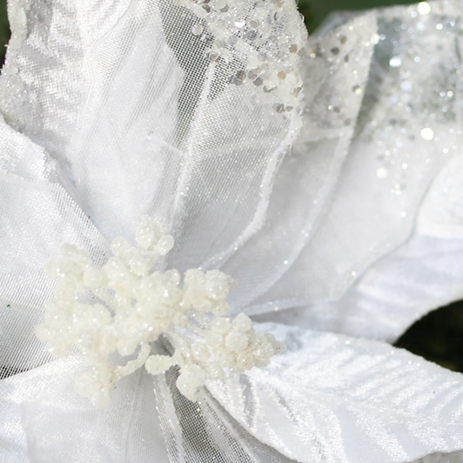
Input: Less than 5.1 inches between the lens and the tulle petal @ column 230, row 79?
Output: No.
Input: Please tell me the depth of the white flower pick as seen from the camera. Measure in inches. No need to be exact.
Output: Around 11 inches.
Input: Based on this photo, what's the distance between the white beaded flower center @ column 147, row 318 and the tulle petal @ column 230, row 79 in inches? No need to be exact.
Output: Around 3 inches.
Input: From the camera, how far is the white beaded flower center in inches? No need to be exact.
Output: Around 10 inches.
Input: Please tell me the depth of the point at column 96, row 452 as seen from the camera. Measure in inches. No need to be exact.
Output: Around 11 inches.
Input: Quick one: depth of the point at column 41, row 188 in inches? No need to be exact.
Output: Around 11 inches.
